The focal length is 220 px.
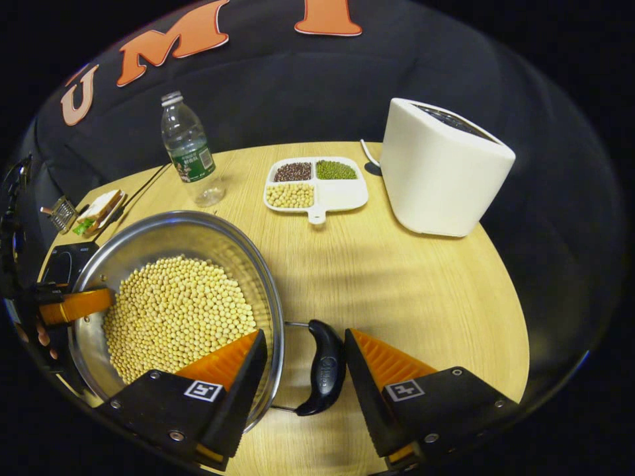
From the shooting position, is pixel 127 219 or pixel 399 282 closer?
pixel 399 282

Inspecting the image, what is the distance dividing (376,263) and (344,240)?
1.99 inches

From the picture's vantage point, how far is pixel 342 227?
0.270 m

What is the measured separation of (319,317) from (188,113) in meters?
0.319

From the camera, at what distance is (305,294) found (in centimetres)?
20.8

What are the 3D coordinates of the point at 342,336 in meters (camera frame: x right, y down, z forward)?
(0.024, 0.101, 0.175)

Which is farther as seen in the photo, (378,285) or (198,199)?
(198,199)

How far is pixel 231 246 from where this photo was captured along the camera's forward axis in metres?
0.174

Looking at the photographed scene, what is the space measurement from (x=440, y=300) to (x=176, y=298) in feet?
0.957

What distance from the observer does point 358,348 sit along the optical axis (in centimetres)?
11.2

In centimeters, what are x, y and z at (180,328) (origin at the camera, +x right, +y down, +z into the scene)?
(-13.6, 10.4, 16.2)

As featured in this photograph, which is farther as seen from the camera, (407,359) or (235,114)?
(235,114)

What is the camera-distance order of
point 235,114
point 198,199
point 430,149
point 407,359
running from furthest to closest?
point 235,114 > point 198,199 > point 430,149 > point 407,359

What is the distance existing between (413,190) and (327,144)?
0.315 m

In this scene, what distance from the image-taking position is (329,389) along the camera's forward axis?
99 mm

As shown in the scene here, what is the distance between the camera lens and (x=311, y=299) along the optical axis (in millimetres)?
205

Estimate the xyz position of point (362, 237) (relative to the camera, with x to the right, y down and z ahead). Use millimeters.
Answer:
(55, -2, 259)

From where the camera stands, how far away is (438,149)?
160mm

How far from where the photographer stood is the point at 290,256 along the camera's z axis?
0.793 feet

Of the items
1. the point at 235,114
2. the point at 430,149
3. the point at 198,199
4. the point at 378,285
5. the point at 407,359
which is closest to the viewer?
the point at 407,359

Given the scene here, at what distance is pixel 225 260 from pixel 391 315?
177 millimetres

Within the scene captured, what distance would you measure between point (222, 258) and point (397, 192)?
0.228 meters

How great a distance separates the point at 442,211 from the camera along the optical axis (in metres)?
0.215
